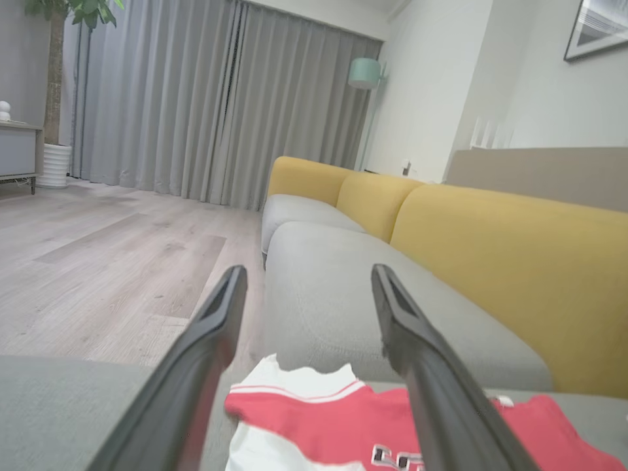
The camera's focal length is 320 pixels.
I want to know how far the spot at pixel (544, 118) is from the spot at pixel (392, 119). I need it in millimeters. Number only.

1392

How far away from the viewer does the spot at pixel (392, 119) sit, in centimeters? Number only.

284.0

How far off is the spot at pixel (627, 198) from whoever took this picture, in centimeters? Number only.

91.3

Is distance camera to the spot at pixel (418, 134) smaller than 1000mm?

no

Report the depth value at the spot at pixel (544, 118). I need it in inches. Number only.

62.9

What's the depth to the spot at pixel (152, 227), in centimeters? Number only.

217.6

